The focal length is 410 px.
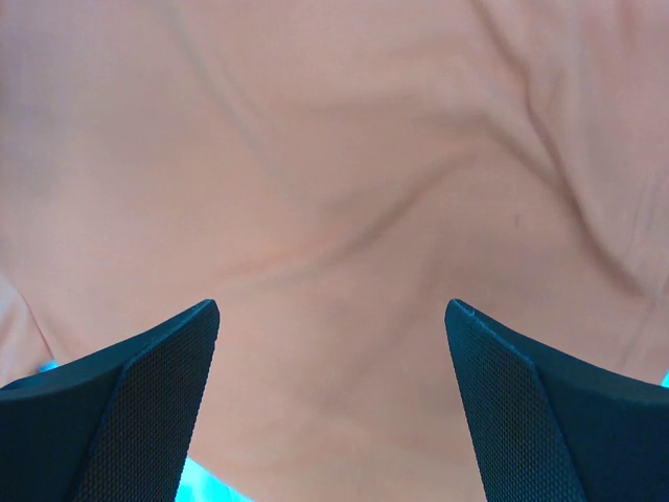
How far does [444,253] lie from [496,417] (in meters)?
0.138

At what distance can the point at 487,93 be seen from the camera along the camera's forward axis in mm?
223

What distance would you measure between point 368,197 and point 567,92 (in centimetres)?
11.7

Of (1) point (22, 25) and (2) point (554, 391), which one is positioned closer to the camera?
(2) point (554, 391)

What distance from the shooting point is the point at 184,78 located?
0.963 feet

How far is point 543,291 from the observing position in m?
0.216

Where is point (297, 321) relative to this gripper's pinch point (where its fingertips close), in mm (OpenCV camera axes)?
(-23, 23, 117)

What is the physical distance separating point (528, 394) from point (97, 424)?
86 millimetres

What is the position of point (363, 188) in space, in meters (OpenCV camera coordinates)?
(0.017, -0.040, 0.249)

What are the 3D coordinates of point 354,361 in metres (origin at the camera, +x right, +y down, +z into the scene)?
(0.012, 0.065, 0.254)

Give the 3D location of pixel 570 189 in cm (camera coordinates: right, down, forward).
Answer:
(12.1, -3.4, 21.0)

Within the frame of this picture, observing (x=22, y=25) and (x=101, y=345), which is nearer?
(x=101, y=345)

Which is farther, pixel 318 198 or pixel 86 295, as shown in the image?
pixel 86 295

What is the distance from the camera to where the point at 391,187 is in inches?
9.56

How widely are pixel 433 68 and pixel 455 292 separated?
0.128m

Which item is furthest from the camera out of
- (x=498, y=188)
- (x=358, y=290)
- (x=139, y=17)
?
(x=139, y=17)

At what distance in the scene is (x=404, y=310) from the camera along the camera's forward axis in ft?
0.794

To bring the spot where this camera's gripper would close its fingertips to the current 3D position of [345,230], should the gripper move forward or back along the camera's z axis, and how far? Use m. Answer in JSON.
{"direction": "forward", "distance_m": 0.104}

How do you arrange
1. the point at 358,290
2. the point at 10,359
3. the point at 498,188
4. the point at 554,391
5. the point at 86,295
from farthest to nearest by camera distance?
1. the point at 10,359
2. the point at 86,295
3. the point at 358,290
4. the point at 498,188
5. the point at 554,391

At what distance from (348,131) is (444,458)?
0.202 meters

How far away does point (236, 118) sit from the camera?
27.9cm

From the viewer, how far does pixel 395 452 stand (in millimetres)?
246

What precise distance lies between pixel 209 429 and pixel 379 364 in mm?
139

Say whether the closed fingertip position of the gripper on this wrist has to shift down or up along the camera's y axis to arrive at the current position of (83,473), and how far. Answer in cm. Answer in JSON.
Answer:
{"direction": "down", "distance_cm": 1.9}

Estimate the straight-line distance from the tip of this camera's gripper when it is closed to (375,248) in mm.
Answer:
104

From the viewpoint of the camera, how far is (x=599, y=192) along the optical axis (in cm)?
20.6

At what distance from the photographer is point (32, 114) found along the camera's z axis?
350 mm
